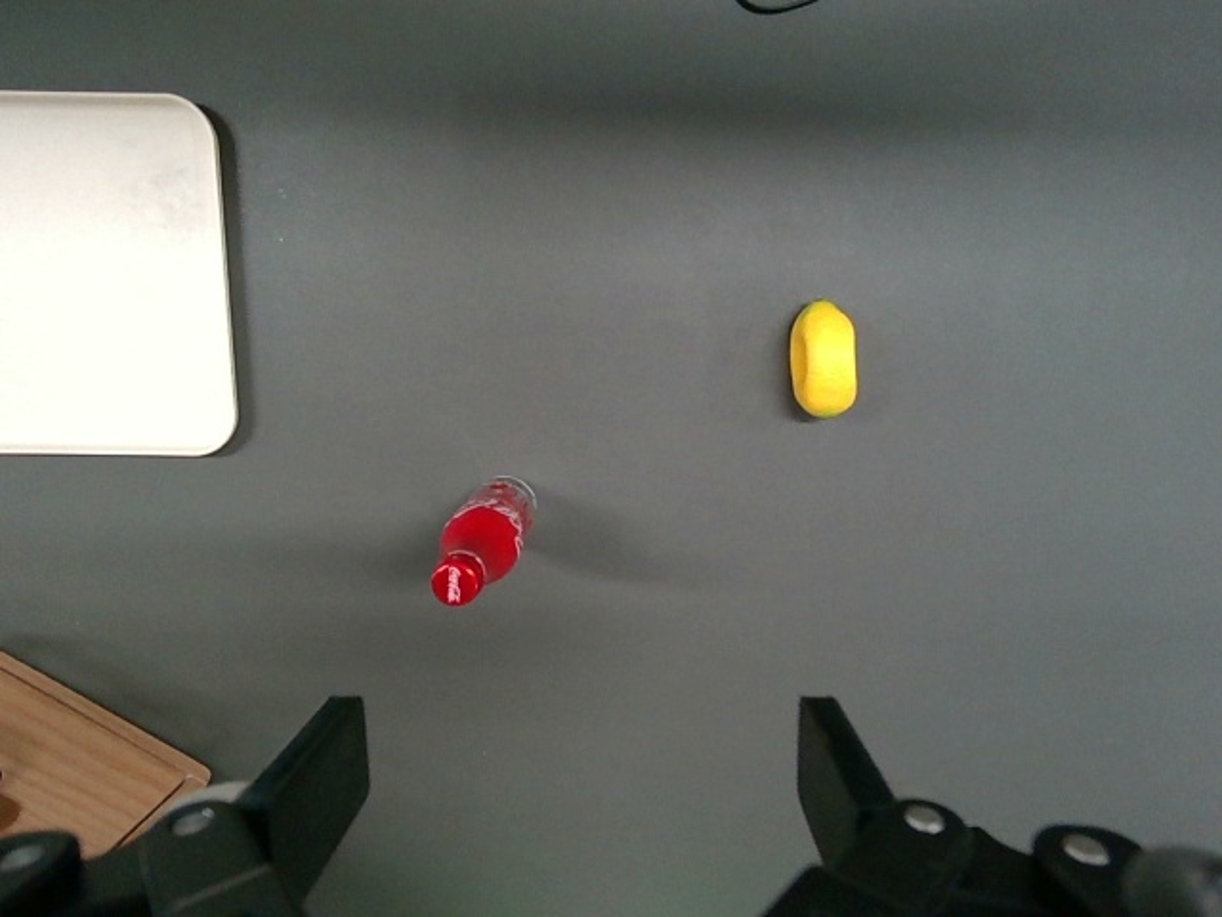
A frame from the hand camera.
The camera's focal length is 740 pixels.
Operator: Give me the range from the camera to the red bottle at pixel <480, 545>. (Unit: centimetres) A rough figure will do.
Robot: That's 45 cm.
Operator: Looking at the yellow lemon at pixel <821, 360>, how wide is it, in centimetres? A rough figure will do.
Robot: Somewhere near 5 cm.
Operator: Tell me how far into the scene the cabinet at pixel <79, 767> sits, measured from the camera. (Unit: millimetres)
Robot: 561 mm or so.
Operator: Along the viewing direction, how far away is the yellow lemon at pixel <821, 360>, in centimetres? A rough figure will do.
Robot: It's roughly 53 cm from the lens.
